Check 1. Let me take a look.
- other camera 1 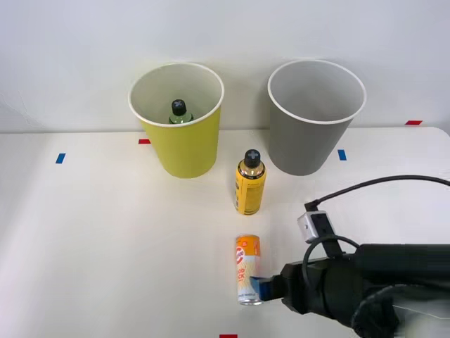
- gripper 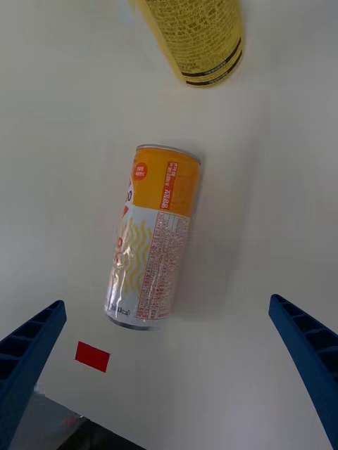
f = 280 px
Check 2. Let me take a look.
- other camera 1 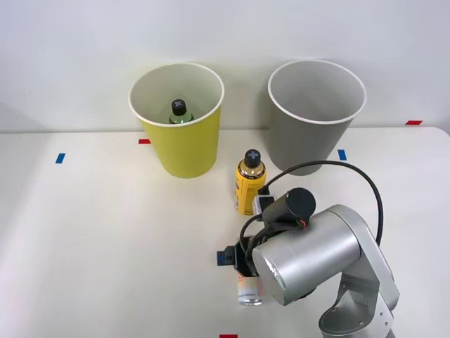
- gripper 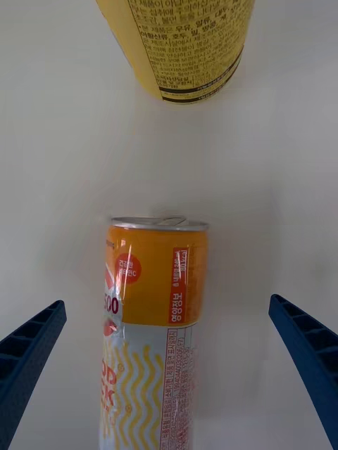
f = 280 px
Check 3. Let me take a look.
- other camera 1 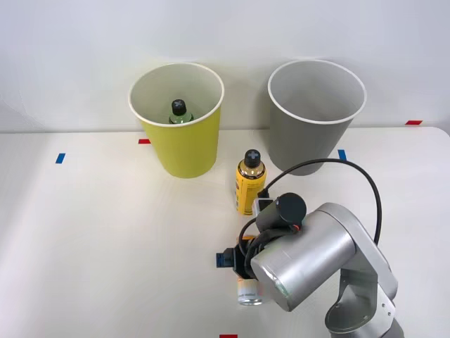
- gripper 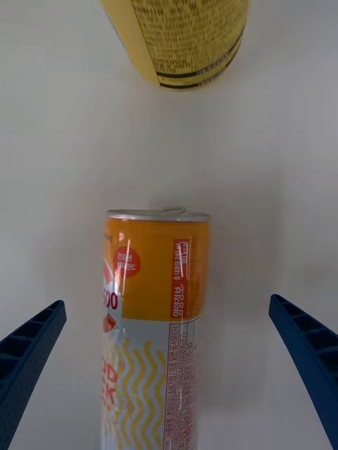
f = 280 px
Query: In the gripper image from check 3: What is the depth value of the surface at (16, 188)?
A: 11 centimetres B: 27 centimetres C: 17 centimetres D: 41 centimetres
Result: C
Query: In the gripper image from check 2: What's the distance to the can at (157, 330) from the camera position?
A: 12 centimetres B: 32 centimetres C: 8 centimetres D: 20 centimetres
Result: A
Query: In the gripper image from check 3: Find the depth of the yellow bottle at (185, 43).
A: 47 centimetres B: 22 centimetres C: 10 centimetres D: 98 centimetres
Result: C
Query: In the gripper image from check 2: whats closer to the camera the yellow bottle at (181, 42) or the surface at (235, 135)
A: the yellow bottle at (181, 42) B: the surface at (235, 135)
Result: A
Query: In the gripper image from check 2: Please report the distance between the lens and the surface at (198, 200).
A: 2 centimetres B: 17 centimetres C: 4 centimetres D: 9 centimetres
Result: B
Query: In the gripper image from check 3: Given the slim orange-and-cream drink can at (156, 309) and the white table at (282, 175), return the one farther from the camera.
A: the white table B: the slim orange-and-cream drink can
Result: A
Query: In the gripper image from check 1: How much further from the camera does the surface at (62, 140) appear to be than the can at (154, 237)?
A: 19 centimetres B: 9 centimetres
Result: B
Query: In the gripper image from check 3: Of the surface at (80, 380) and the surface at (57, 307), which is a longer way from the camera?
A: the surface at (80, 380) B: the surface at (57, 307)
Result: A
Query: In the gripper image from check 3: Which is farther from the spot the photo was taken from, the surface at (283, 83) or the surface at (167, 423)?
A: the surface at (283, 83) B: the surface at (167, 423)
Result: A
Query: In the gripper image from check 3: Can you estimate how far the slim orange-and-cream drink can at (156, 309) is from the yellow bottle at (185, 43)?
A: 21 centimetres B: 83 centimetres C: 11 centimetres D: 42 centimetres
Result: C
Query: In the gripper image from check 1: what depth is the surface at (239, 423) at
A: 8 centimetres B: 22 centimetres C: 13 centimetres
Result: B
